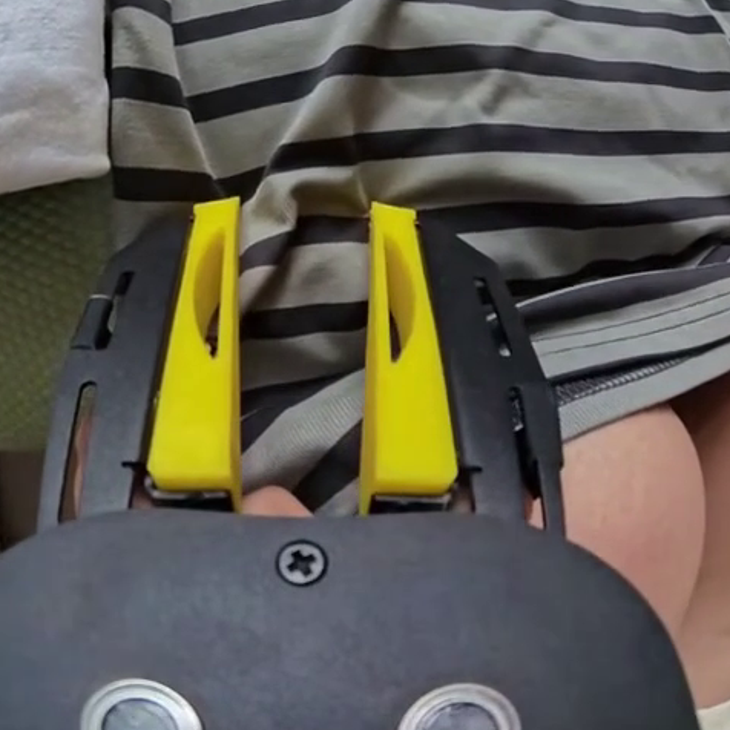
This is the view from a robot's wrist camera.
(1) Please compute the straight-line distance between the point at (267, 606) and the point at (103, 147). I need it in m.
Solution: approx 0.146 m
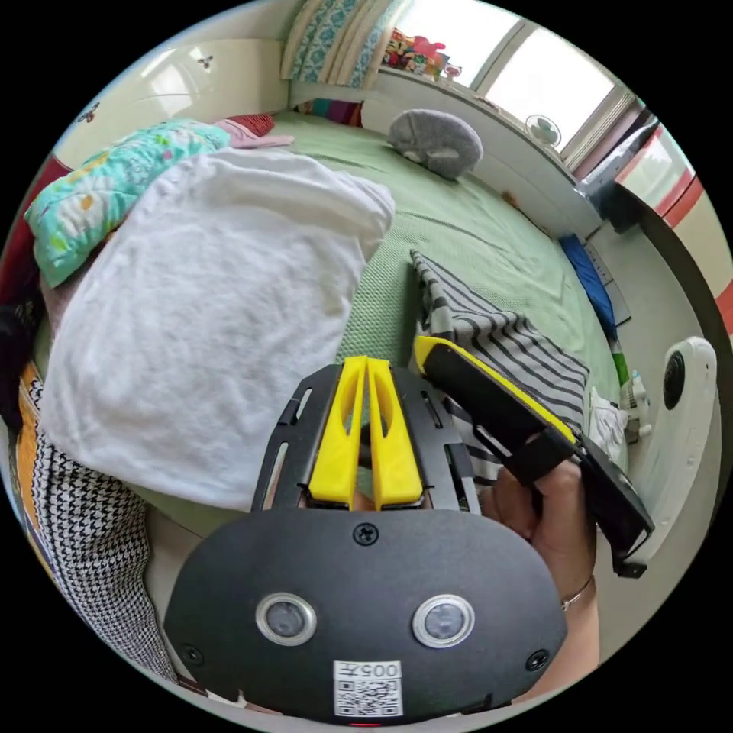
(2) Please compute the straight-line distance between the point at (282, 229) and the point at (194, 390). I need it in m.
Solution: approx 0.181 m
